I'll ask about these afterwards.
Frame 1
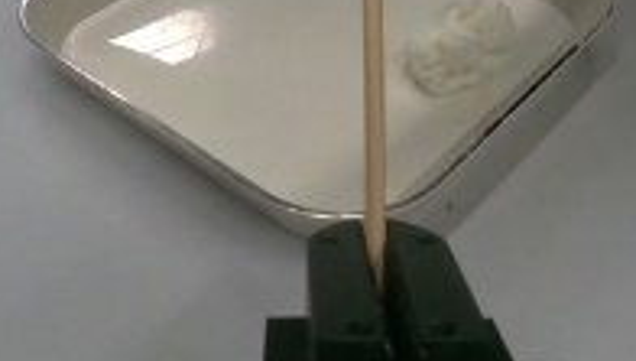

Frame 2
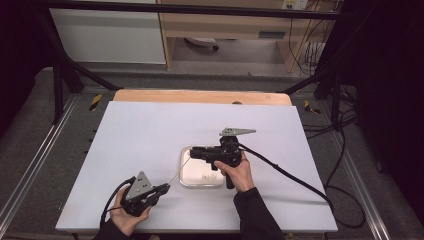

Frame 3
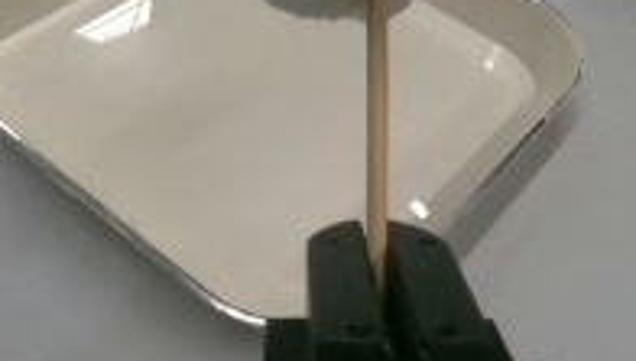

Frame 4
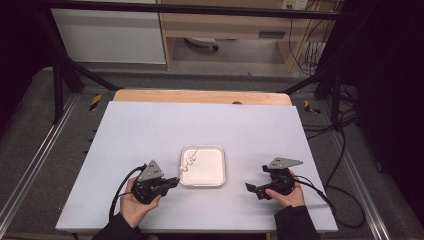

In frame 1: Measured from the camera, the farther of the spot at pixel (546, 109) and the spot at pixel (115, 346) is the spot at pixel (546, 109).
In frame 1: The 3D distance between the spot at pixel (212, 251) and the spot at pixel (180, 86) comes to 7 centimetres.
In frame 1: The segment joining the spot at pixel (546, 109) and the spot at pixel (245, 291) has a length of 11 centimetres.
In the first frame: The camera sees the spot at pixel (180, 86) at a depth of 22 centimetres.
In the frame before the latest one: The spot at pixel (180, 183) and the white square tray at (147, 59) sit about 5 centimetres from each other.
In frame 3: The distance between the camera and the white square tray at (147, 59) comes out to 22 centimetres.
